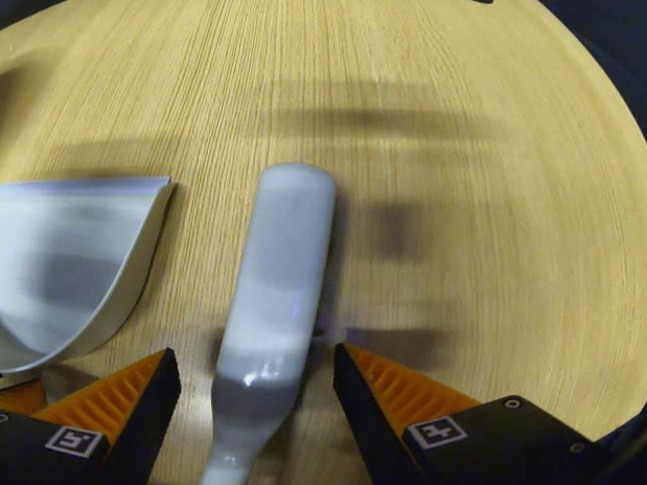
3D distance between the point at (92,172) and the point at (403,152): 0.220 meters
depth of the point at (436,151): 0.206 meters
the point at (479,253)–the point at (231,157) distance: 0.167 meters
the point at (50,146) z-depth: 0.202 meters
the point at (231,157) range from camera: 0.200 meters
